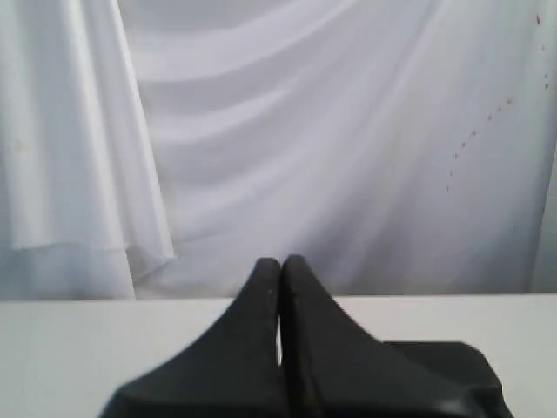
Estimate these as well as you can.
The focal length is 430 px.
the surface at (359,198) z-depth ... 85.7 cm
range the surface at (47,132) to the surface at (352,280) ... 65.0 cm
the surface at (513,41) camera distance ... 79.4 cm
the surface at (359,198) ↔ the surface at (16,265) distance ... 67.8 cm
